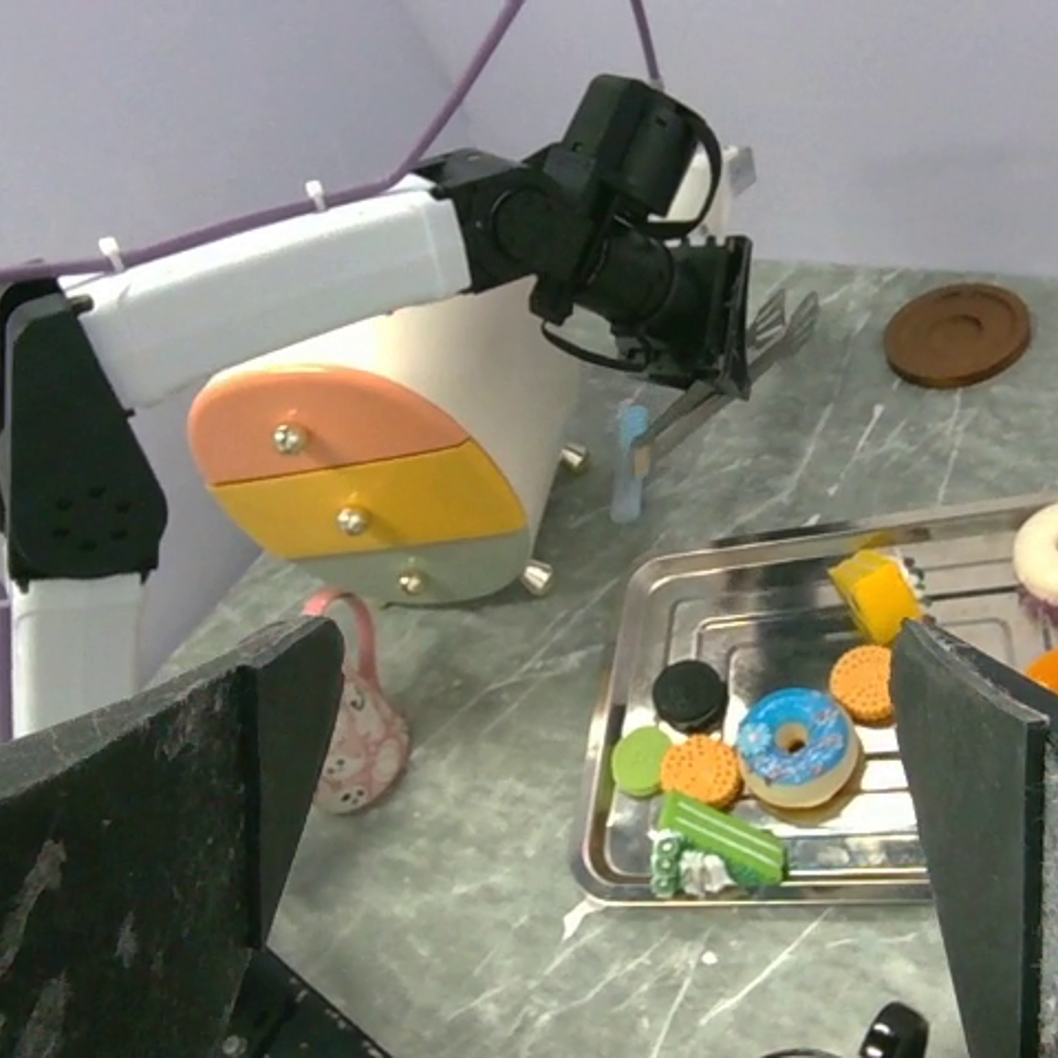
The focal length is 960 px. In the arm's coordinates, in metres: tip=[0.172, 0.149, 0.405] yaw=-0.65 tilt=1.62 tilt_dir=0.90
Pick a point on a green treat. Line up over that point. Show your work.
Green treat: at (752, 849)
Spot straight below the gripper: below the picture
Offset right in the picture ~ -0.076 m
Offset up in the picture ~ 0.140 m
Picture right, in the arm's axes = (cos(yaw), sin(yaw)) = (cos(-0.65), sin(-0.65)) = (0.796, -0.605)
Picture up, in the arm's axes = (-sin(yaw), cos(yaw)) = (0.605, 0.796)
Move = offset right * picture right + offset up * picture up = -0.076 * (0.796, -0.605) + 0.140 * (0.605, 0.796) = (0.024, 0.157) m
Target = tip + move = (0.172, 0.149) + (0.024, 0.157) = (0.196, 0.306) m
Length of the move = sqrt(0.024**2 + 0.157**2) = 0.159 m
Already lined up (within 0.02 m)? 0.159 >= 0.02, so no
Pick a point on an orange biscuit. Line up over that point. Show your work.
Orange biscuit: at (699, 772)
Spot straight below the gripper: below the picture
Offset right in the picture ~ -0.105 m
Offset up in the picture ~ 0.193 m
Picture right, in the arm's axes = (cos(yaw), sin(yaw)) = (cos(-0.65), sin(-0.65)) = (0.796, -0.605)
Picture up, in the arm's axes = (-sin(yaw), cos(yaw)) = (0.605, 0.796)
Move = offset right * picture right + offset up * picture up = -0.105 * (0.796, -0.605) + 0.193 * (0.605, 0.796) = (0.033, 0.217) m
Target = tip + move = (0.172, 0.149) + (0.033, 0.217) = (0.205, 0.366) m
Length of the move = sqrt(0.033**2 + 0.217**2) = 0.219 m
Already lined up (within 0.02 m)? 0.219 >= 0.02, so no
